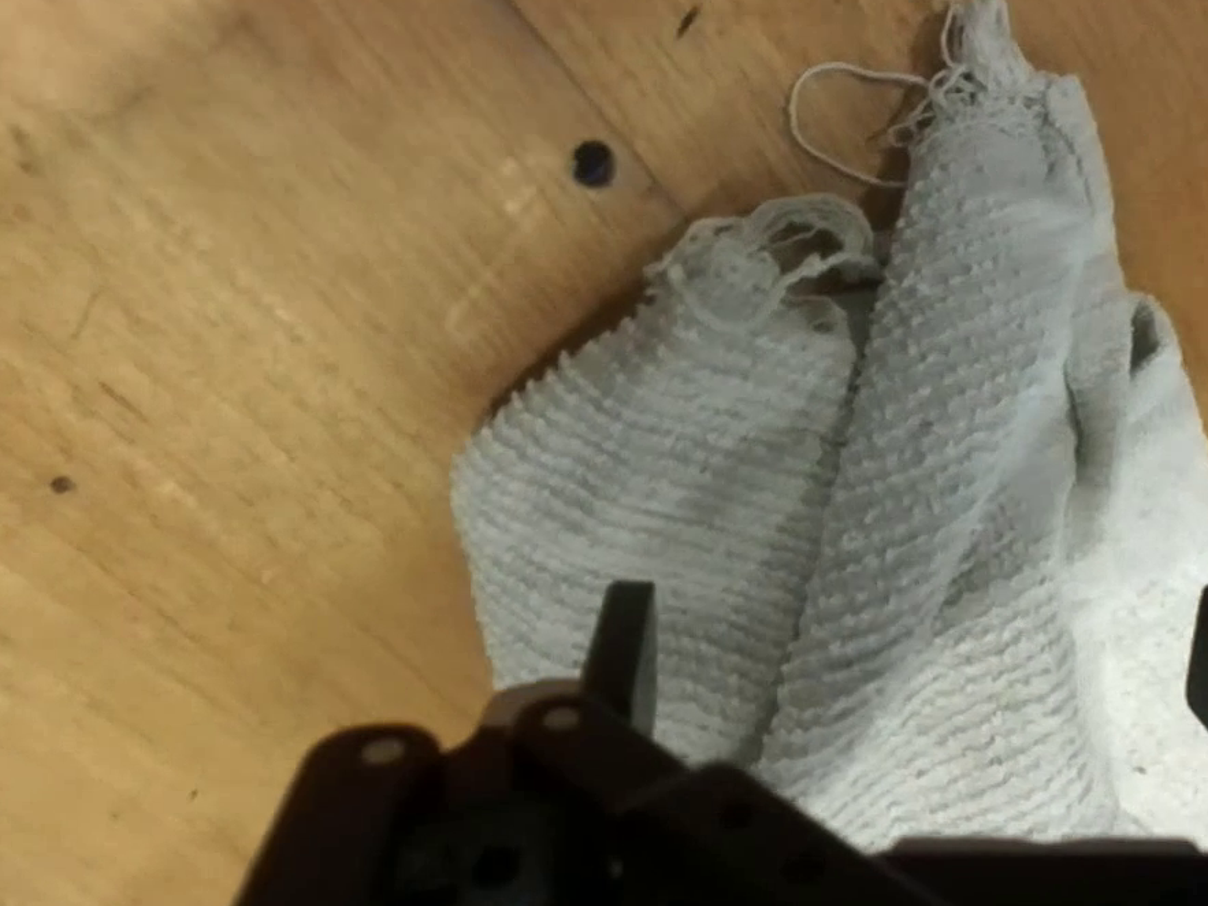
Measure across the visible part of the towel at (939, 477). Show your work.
Physical size ≈ 16.7 cm
Edge pixels: (473, 596), (1197, 413)
Size in the image = √((1197 − 473)² + (596 − 413)²) = 747 px
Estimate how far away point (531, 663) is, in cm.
21.6
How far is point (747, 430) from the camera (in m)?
0.199
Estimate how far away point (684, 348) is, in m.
0.186
